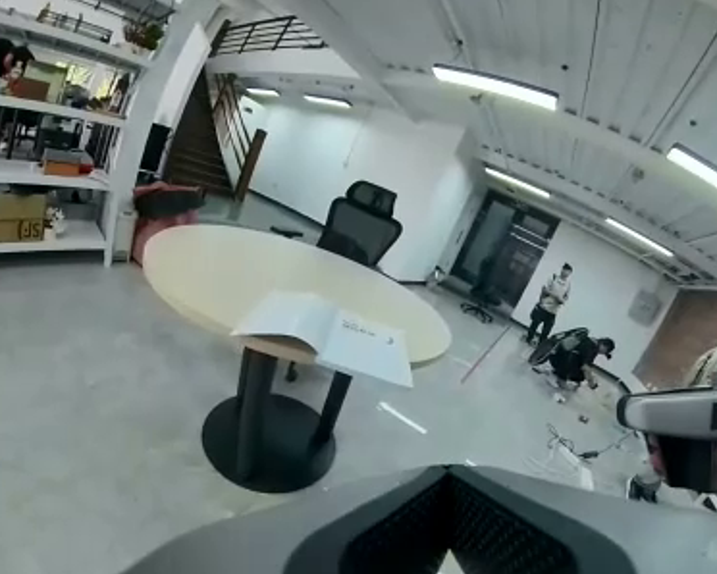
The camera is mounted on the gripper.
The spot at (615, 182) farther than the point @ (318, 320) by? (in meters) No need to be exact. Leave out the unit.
2.3

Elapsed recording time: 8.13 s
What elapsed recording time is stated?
The stated elapsed recording time is 8.13 s.

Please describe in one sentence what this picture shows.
The picture shows a tilted view of a bright indoor workspace with a pale oval table holding an open booklet, a black office chair, shelves, a staircase, and people in the background.

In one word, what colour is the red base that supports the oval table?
Black.

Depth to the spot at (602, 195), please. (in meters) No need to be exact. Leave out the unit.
3.5

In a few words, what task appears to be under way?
Possibly handling an open booklet.

